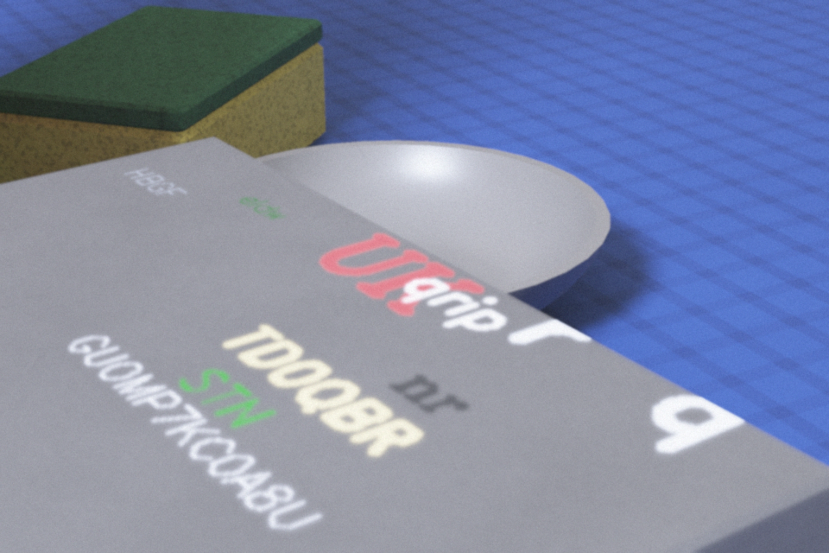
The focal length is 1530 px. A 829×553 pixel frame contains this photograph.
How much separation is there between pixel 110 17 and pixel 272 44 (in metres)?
0.184

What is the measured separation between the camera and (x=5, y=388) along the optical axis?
16.7 centimetres

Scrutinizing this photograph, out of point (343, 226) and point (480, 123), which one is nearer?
point (343, 226)

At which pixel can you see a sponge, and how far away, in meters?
(165, 90), 0.369 meters

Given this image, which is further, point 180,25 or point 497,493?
point 180,25

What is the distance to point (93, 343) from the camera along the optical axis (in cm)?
17.7

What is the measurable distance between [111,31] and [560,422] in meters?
0.291

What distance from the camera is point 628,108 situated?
1.525 ft

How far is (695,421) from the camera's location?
0.159 metres

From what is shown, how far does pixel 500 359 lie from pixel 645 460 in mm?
26

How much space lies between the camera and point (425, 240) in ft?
1.180

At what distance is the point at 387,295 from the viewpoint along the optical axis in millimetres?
188

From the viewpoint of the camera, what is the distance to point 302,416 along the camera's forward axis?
161 mm

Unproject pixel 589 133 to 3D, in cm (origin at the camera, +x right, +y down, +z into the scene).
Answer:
(5.1, -4.2, 44.4)

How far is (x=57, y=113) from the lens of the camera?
367 mm

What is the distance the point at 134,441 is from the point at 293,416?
0.017m

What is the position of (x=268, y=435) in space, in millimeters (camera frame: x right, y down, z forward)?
(-15, 16, 157)

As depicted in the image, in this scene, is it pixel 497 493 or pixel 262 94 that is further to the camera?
pixel 262 94
